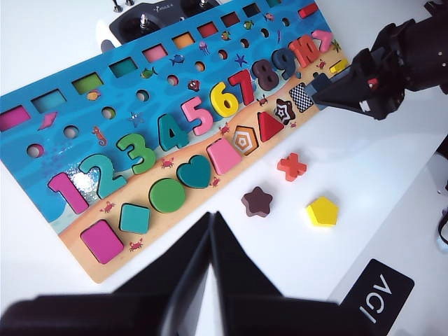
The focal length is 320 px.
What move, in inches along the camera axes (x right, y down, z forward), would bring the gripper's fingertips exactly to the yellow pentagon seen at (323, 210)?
(4.5, 1.1, 9.1)

